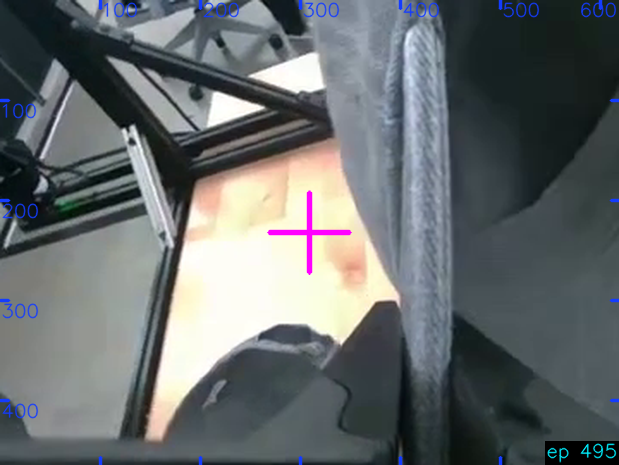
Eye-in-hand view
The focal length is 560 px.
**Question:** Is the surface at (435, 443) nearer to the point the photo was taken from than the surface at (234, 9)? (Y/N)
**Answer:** Y.

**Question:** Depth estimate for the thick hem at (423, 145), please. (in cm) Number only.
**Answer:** 8.2

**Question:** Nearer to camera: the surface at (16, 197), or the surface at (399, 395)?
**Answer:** surface at (399, 395)

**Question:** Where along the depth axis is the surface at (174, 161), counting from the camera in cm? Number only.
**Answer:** 72.9

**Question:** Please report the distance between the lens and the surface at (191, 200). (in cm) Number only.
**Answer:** 73.8

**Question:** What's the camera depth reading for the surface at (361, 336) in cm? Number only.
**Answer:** 8.8

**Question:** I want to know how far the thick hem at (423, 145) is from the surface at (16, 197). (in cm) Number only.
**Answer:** 82.9

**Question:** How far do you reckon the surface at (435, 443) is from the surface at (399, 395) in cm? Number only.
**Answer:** 1.3

